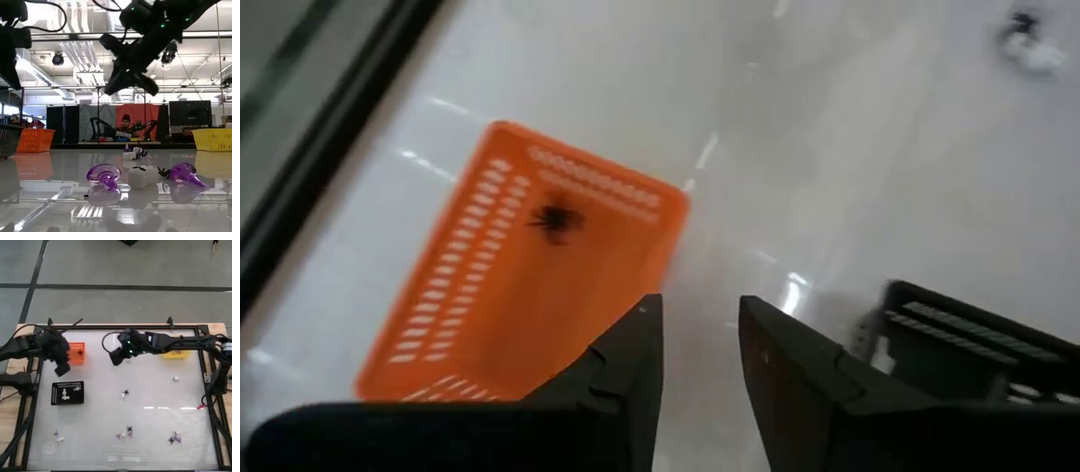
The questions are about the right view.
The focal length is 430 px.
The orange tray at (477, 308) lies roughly 0.187 meters from the fingertips.
